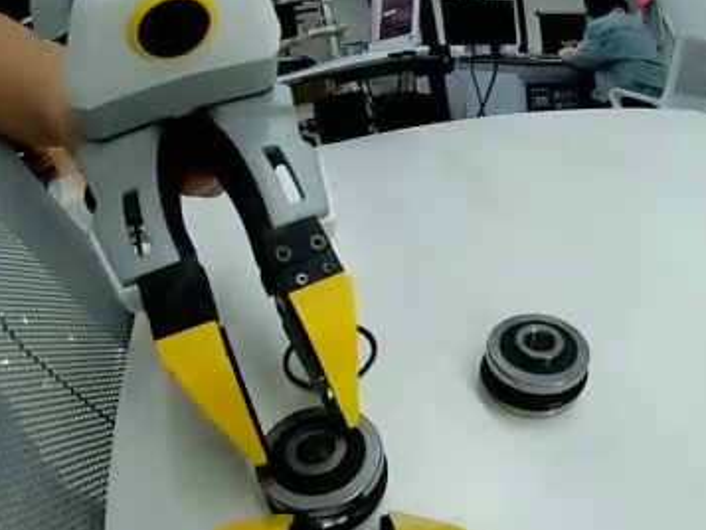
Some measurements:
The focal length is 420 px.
Operator: From this vantage point, how far off is the point at (651, 519)? (in cm) Just the number.
Robot: 9.0
Operator: From this vantage point, how far off is the wheel near (319, 463)? (in cm) Just the number.
Robot: 11.6
Operator: From this vantage point, how far off is the point at (568, 422)? (in cm) Just the number.
Robot: 13.4
Operator: From this vantage point, how far off is the point at (671, 329)? (in cm) Just the number.
Robot: 16.3
